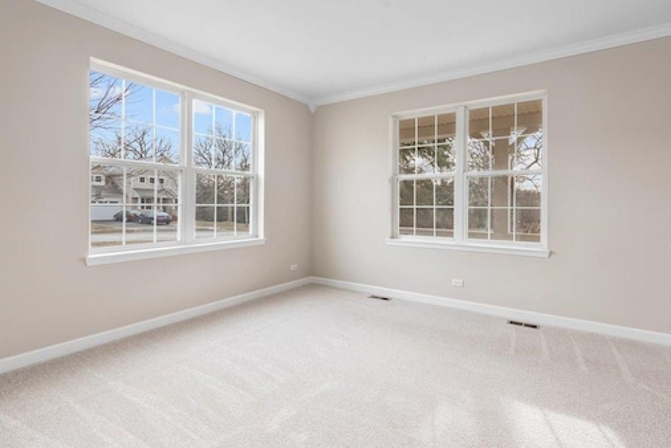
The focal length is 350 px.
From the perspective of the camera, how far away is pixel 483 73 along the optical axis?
3.74 metres

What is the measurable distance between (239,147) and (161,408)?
2.97 meters

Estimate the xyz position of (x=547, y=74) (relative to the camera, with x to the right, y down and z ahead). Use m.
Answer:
(2.16, -1.52, 3.35)

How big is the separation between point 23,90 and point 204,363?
2380 mm

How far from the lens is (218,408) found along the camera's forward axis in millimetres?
2211

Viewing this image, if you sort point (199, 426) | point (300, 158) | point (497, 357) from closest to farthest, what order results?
1. point (199, 426)
2. point (497, 357)
3. point (300, 158)

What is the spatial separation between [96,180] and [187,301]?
1427mm

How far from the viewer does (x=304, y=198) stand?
5182mm

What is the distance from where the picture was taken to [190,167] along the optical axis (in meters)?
3.81

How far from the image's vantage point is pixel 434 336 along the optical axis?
326 centimetres

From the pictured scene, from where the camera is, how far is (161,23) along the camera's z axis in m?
3.07

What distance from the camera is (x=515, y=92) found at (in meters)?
3.54

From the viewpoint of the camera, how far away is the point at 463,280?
398cm

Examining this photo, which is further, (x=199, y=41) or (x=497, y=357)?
(x=199, y=41)

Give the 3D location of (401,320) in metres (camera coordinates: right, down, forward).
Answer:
(0.70, 0.99, 3.70)

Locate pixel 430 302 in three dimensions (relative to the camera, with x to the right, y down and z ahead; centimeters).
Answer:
(116, 94, 423)

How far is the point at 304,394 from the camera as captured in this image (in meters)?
2.35

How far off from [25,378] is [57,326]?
0.41m

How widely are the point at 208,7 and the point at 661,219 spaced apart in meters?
4.18

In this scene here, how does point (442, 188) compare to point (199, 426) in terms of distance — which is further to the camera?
point (442, 188)

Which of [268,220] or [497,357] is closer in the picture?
[497,357]

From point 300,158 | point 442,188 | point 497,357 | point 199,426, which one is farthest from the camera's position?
point 300,158

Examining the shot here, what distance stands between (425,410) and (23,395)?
2.47 m
